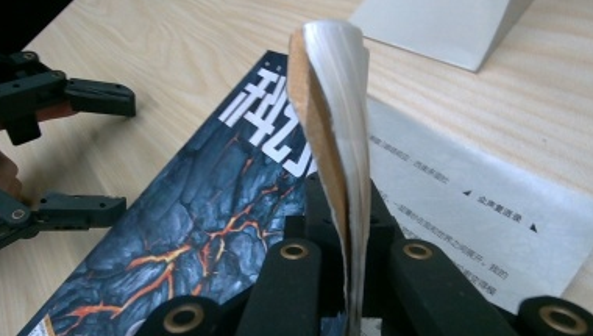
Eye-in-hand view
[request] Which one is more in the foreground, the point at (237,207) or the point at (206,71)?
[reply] It's the point at (237,207).
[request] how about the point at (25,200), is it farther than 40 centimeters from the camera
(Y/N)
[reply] N.
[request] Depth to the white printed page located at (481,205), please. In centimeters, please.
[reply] It's about 13.4 centimeters away.
